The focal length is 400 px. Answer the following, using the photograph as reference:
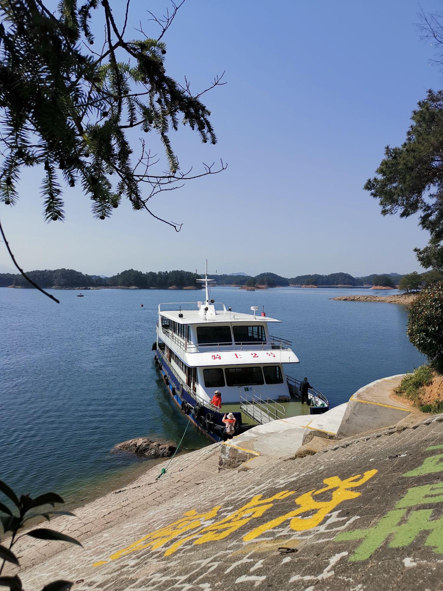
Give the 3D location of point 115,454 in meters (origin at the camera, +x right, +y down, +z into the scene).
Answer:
(-4.67, 7.03, 17.66)

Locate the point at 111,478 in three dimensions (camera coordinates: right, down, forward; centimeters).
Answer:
(-430, 714, 1565)

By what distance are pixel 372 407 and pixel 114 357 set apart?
109 feet

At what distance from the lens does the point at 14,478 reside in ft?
50.1

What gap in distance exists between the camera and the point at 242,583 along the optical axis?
3.43 m

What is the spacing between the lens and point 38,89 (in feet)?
5.00

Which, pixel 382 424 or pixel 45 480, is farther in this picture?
pixel 45 480

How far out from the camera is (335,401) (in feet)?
80.2

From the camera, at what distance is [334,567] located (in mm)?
3051

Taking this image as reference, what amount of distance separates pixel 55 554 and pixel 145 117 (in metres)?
10.7

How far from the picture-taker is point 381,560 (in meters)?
2.93

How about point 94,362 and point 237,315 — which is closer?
point 237,315

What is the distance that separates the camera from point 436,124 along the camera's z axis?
16.5 meters

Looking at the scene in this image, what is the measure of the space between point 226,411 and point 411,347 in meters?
35.9

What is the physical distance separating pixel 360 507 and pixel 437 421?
322cm

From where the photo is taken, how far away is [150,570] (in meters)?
4.72

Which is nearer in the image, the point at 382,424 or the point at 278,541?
the point at 278,541

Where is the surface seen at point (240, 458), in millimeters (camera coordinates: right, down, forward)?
(528, 4472, 10969)

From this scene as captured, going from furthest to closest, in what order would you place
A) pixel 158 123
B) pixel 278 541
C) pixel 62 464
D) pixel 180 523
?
pixel 62 464, pixel 180 523, pixel 278 541, pixel 158 123

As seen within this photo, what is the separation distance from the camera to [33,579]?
24.6 ft

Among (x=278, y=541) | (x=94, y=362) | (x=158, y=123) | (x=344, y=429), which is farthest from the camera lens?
(x=94, y=362)

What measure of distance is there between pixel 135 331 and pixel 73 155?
188ft

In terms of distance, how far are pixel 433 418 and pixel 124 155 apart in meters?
6.67
